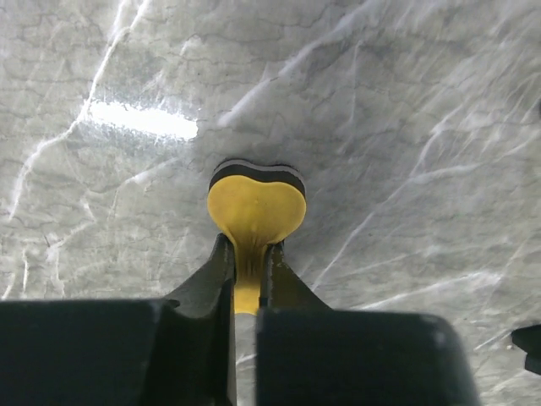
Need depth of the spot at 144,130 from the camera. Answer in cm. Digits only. 12.5
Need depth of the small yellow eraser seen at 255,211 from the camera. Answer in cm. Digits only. 12.1
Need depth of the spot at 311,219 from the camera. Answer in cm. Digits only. 15.1
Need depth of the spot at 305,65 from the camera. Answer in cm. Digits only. 11.6
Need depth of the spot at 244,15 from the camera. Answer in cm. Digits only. 10.7
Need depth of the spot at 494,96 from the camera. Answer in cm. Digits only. 12.5
